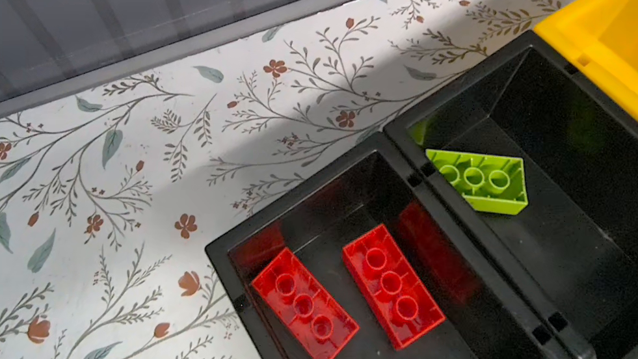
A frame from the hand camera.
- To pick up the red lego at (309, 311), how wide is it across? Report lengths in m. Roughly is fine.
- Approximately 0.03 m.
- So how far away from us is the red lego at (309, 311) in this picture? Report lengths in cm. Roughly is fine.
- Approximately 26 cm.
